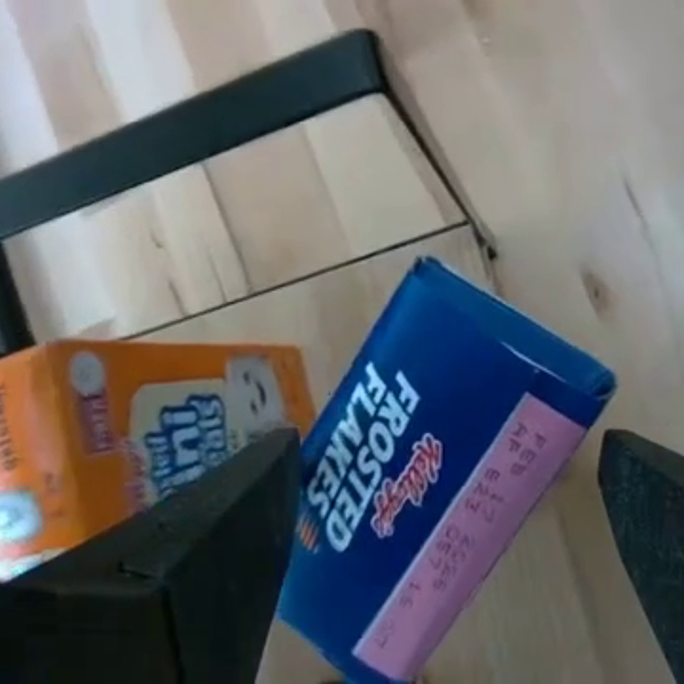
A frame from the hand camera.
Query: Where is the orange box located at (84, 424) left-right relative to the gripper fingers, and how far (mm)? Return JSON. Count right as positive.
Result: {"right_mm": -78}
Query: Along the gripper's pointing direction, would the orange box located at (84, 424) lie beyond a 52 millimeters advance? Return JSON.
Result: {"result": false}
